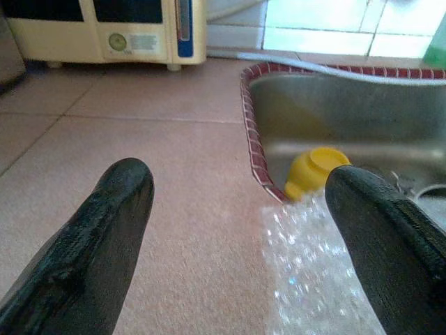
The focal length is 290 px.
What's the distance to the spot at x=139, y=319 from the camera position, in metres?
0.135
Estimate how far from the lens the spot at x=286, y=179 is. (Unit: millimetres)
443
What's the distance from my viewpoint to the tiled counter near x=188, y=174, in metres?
0.221
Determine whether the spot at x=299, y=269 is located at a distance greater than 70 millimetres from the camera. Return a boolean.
True
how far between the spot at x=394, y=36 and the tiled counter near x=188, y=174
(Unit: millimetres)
487
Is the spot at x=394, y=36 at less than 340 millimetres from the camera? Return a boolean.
False
